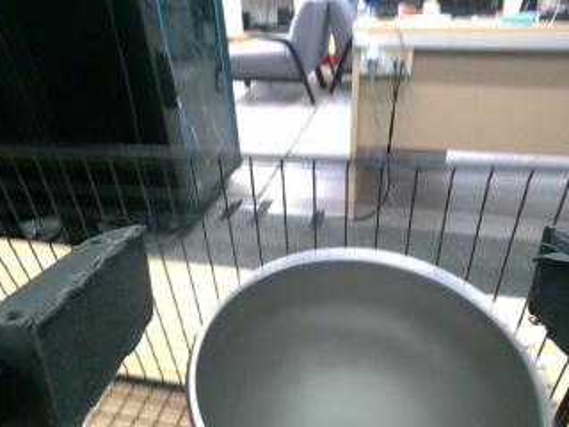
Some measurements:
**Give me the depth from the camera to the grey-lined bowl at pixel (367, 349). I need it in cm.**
Approximately 13.2 centimetres

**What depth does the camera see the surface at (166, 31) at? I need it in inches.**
Approximately 51.5 inches

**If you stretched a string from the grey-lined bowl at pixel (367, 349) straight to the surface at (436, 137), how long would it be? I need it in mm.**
Approximately 1358 millimetres

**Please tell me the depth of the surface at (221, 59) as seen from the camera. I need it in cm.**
Approximately 174.8 centimetres

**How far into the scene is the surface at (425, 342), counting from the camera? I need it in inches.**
Approximately 4.9 inches

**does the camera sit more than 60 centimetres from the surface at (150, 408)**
No

